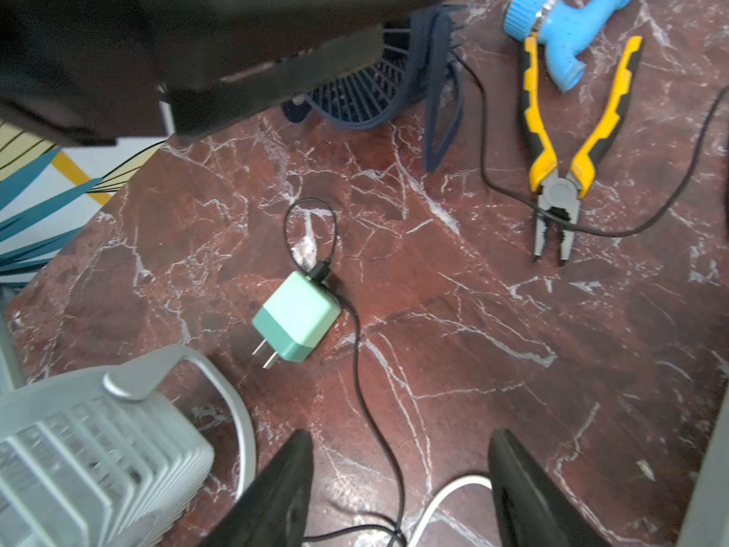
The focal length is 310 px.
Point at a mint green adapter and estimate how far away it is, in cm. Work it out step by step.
Location: (296, 317)
Endpoints: (263, 304), (315, 345)
Size in pixels = sqrt((315 - 263)^2 + (345 - 304)^2) = 66 px
Actual size ≈ 4.5 cm
Distance = focal length * actual size / size in pixels = 310 * 4.5 / 66 = 21.1 cm
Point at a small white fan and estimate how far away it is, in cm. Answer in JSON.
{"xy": [64, 449], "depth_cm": 12.4}
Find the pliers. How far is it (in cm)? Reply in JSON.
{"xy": [560, 193], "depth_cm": 20.1}
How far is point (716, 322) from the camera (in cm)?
17.5
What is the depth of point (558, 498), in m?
0.066
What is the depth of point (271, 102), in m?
0.100
